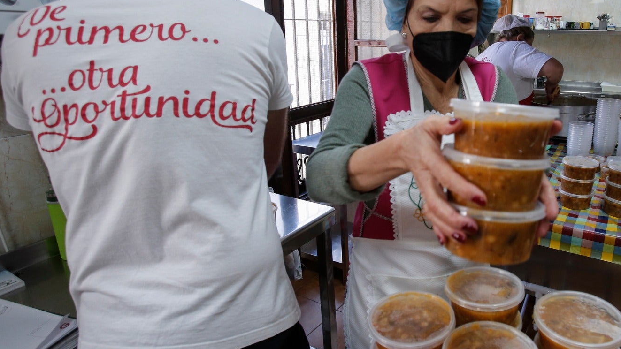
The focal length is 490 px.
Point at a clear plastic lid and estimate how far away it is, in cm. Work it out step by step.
Position in the image: (494, 161)
Endpoints: (443, 155), (549, 167)
Size in the image = sqrt((549 - 443)^2 + (167 - 155)^2) = 107 px
True size: about 12.5 cm
Depth = focal length * true size / size in the image = 490 * 12.5 / 107 = 57.2 cm
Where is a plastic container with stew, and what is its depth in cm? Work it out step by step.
Position in the image: (502, 129)
Endpoints: (463, 126), (549, 132)
Size in the image = sqrt((549 - 463)^2 + (132 - 126)^2) = 86 px
True size: about 10.0 cm
Depth = focal length * true size / size in the image = 490 * 10.0 / 86 = 57.0 cm
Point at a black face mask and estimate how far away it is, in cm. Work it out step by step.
Position in the image: (441, 51)
Endpoints: (412, 49), (468, 52)
Size in the image = sqrt((468 - 412)^2 + (52 - 49)^2) = 56 px
True size: about 11.1 cm
Depth = focal length * true size / size in the image = 490 * 11.1 / 56 = 97.1 cm
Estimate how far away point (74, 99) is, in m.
0.810
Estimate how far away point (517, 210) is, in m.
0.585
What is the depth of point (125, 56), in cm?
81.9
